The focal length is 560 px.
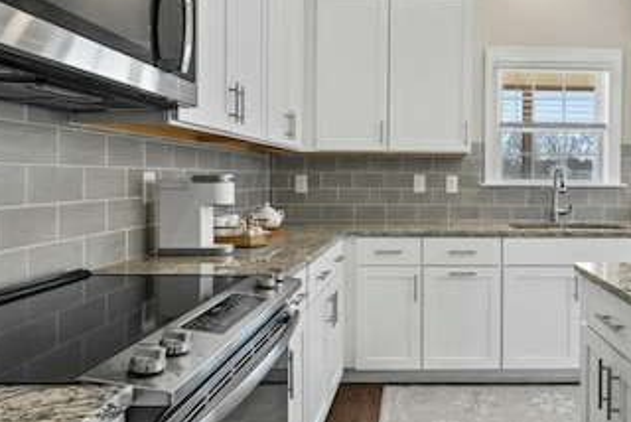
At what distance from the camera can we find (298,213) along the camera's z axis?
3766mm

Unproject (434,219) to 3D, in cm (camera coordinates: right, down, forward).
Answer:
(81, 6, 363)

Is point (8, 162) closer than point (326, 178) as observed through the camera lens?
Yes

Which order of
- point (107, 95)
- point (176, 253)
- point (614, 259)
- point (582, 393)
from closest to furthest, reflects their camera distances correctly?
1. point (107, 95)
2. point (582, 393)
3. point (176, 253)
4. point (614, 259)

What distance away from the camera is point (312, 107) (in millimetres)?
3378

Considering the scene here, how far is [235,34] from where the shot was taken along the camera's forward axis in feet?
7.09

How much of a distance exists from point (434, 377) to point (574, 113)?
1.95m

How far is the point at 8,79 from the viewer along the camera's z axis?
1.27m

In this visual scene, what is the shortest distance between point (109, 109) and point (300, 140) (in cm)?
170

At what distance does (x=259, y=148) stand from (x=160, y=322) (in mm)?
2048

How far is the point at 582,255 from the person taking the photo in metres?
2.88

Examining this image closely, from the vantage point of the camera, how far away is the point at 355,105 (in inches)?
132

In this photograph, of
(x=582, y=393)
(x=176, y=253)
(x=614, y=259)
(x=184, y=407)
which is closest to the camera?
(x=184, y=407)

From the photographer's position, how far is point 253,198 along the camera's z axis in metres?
3.51

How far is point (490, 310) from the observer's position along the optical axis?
9.90 ft

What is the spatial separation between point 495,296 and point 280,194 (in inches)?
61.5

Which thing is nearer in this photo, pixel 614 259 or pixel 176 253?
pixel 176 253

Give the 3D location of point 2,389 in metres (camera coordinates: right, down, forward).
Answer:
(-0.41, 0.24, 0.89)

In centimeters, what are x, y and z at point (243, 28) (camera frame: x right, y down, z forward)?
(-26, -72, 225)

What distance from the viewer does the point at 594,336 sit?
1.67 meters

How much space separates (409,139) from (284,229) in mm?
902

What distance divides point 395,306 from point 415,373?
1.32 feet
